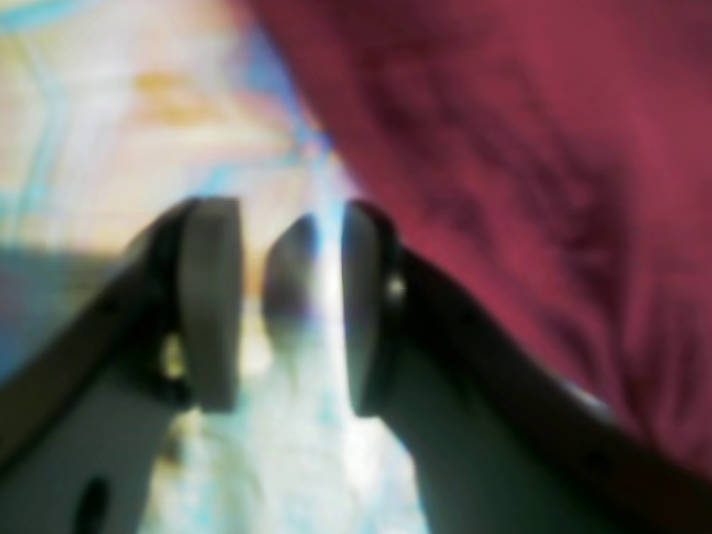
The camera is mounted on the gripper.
For this image, determine the depth of the spot at pixel x=617, y=108. Report lengths in cm. -> roughly 18.0 cm
For this image, determine the depth of the spot at pixel x=328, y=275. Report lengths in cm. -> roughly 12.8 cm
For this image, determine the depth of the spot at pixel x=194, y=129. Report lengths in cm. -> roughly 11.0 cm
For this image, determine the depth of the spot at pixel x=393, y=518. Report lengths in cm. -> roughly 13.9 cm
For this image, determine the depth of the spot at pixel x=488, y=83. Report lengths in cm. -> roughly 15.6 cm
For this image, determine the depth of the spot at pixel x=695, y=0. Report lengths in cm. -> roughly 20.0 cm
Say how far the spot at pixel x=617, y=108 is from the spot at pixel x=194, y=129. Report lengths in cm. -> roughly 14.2 cm
is the camera less than 3.3 cm away from the spot at pixel x=460, y=318
(yes/no) -> no
